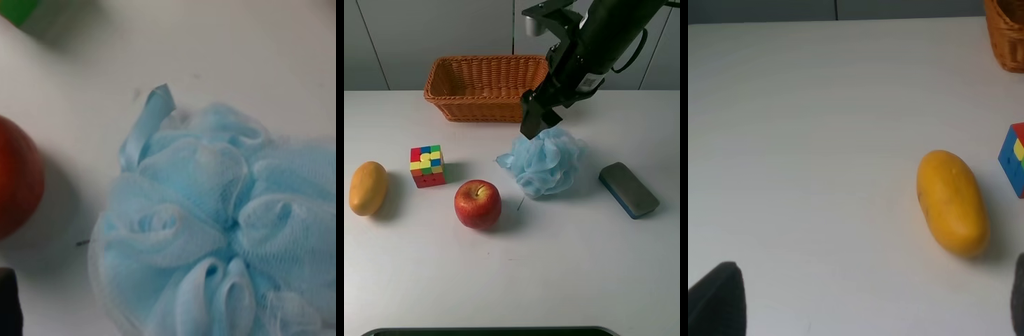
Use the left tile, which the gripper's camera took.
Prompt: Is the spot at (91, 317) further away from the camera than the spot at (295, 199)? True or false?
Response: true

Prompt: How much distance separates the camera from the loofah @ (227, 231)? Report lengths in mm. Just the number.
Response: 175

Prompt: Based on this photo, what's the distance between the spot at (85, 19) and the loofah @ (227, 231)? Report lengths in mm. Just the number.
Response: 181

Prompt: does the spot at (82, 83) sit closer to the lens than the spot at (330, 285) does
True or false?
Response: false

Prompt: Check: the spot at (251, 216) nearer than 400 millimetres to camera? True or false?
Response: true

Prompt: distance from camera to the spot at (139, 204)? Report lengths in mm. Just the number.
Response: 191

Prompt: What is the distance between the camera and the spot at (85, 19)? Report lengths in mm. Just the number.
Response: 280

